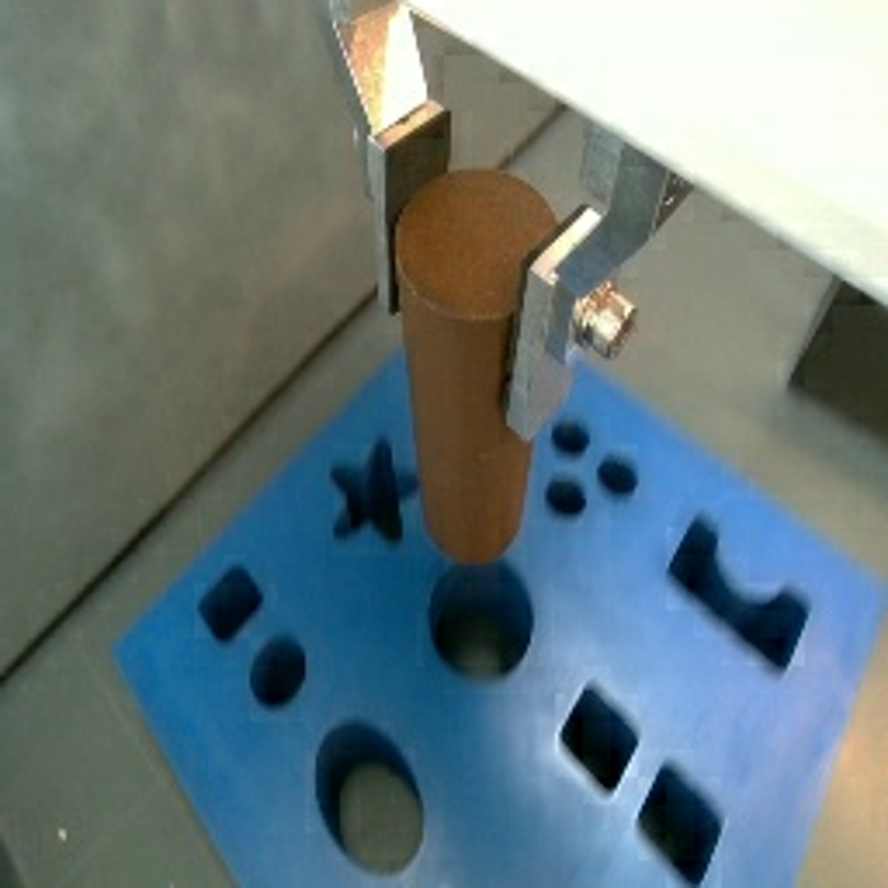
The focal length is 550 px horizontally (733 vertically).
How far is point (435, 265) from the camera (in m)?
0.137
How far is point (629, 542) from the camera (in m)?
0.240
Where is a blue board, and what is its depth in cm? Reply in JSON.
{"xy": [681, 660], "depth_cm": 21.5}
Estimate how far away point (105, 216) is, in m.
0.294
